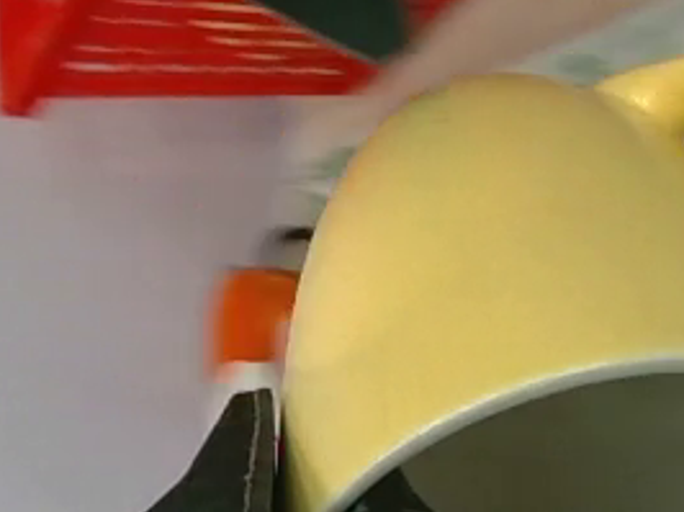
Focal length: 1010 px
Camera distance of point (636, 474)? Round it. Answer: 16 cm
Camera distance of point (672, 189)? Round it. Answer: 13 cm
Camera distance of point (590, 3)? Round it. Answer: 51 cm
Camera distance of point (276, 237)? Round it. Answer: 76 cm
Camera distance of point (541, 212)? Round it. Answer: 12 cm
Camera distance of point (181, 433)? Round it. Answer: 70 cm
